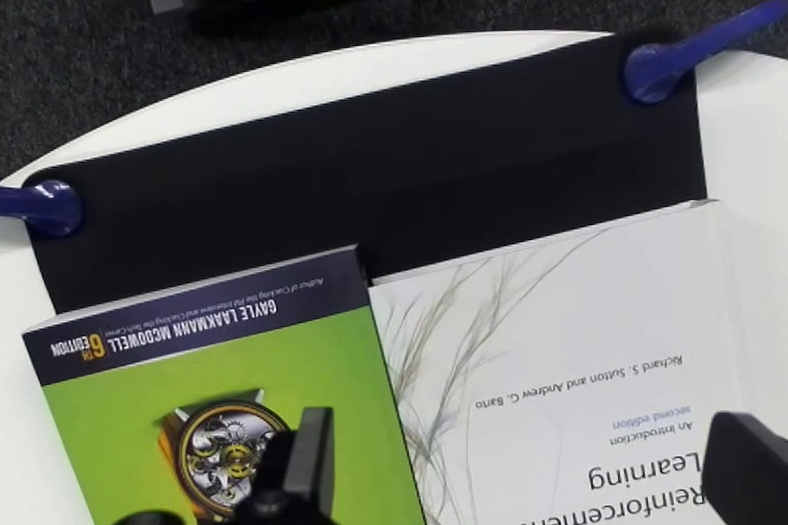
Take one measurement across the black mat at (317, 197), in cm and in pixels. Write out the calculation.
Real size: about 37.2 cm
Edge pixels: (38, 263), (696, 108)
Size in pixels = sqrt((696 - 38)^2 + (263 - 108)^2) = 676 px
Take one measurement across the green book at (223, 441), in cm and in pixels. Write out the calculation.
Real size: about 17.2 cm
Edge pixels: (77, 476), (393, 401)
Size in pixels = sqrt((393 - 77)^2 + (476 - 401)^2) = 325 px
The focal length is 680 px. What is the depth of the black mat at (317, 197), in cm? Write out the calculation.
Distance = focal length * real size / size in pixels = 680 * 37.2 / 676 = 37.4 cm
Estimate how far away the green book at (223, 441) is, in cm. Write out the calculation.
Distance = focal length * real size / size in pixels = 680 * 17.2 / 325 = 36.0 cm
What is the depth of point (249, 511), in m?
0.112
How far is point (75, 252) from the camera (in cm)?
38.8
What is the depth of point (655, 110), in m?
0.364
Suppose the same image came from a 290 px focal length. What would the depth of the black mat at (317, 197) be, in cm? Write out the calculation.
Distance = focal length * real size / size in pixels = 290 * 37.2 / 676 = 16.0 cm
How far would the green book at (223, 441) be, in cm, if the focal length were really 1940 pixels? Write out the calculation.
Distance = focal length * real size / size in pixels = 1940 * 17.2 / 325 = 102.7 cm
